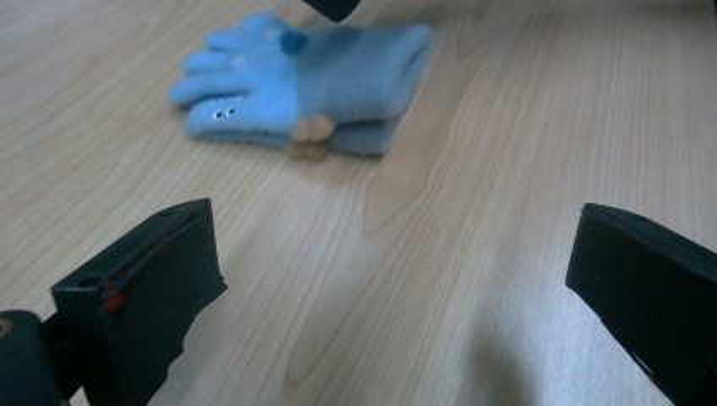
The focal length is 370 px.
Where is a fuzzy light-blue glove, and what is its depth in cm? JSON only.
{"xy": [284, 87], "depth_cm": 17.1}
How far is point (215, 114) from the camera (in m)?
0.17
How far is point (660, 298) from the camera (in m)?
0.07
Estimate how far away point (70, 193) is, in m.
0.17
